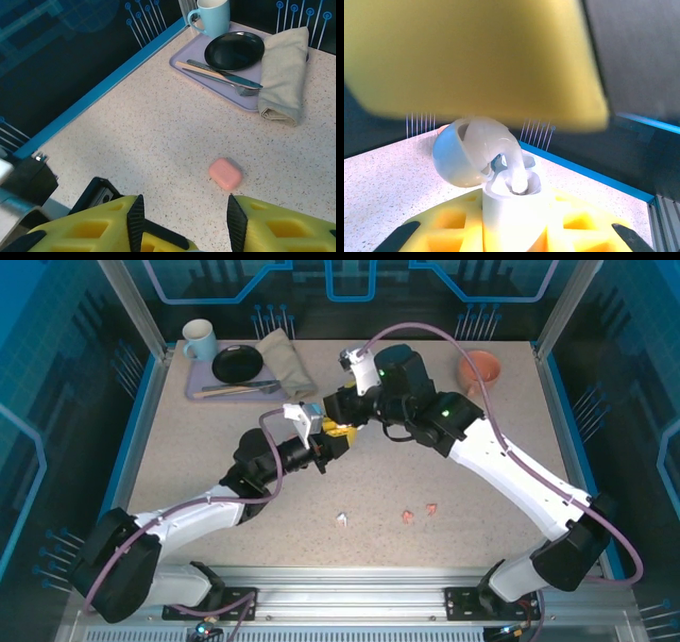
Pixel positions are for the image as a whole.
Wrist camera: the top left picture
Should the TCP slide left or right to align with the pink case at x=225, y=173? Right.
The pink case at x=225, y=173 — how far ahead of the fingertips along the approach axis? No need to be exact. About 10 inches.
